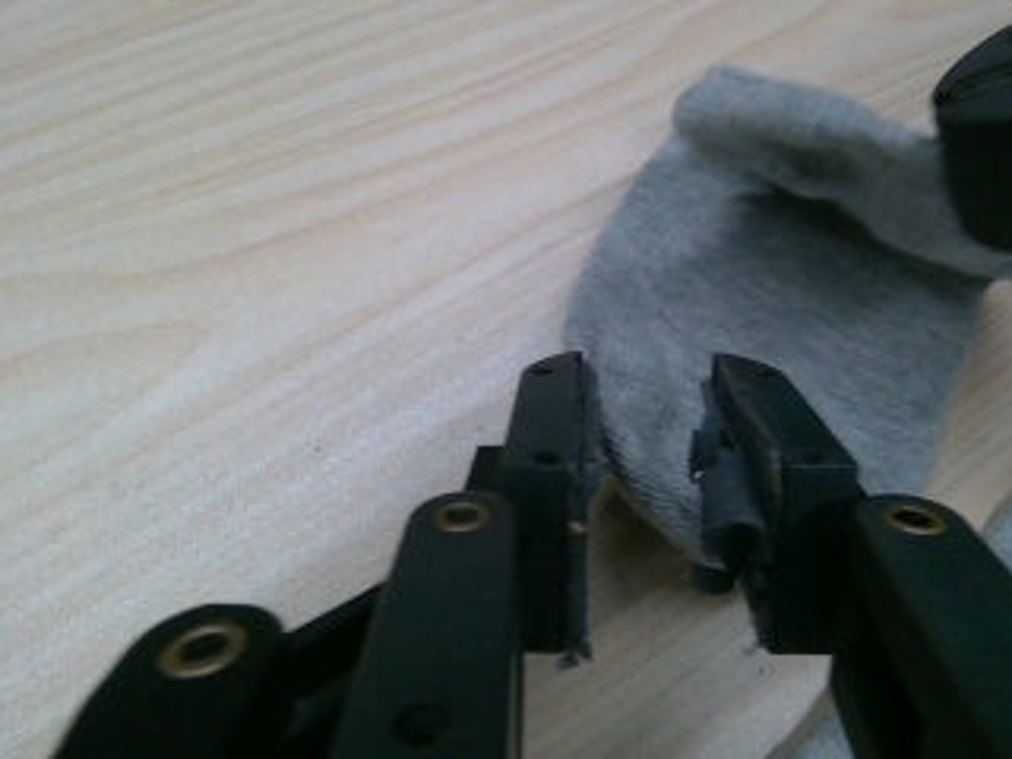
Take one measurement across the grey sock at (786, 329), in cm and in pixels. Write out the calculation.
Physical size: about 7.6 cm
Edge pixels: (620, 210), (933, 435)
Apparent size = sqrt((933 - 620)^2 + (435 - 210)^2) = 385 px
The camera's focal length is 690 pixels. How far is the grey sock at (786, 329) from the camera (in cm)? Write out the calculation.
Depth = focal length * physical size / apparent size = 690 * 7.6 / 385 = 13.6 cm
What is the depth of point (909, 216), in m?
0.125
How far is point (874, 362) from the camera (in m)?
0.129
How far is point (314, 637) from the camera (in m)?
0.064
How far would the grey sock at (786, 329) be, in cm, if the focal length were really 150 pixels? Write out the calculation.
Depth = focal length * physical size / apparent size = 150 * 7.6 / 385 = 3.0 cm
